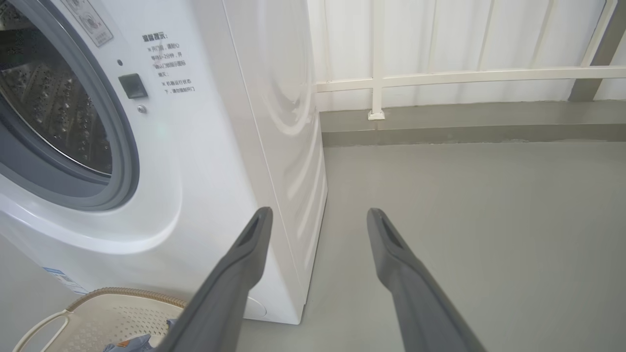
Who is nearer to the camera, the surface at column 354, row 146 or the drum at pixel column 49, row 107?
The drum at pixel column 49, row 107

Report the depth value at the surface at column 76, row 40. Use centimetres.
21.1 cm

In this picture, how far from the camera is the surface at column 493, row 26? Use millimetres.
860 mm

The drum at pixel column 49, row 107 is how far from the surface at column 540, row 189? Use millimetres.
1222 mm

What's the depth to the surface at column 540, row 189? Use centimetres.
70.4 cm

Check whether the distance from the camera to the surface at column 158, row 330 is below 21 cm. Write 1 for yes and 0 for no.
0

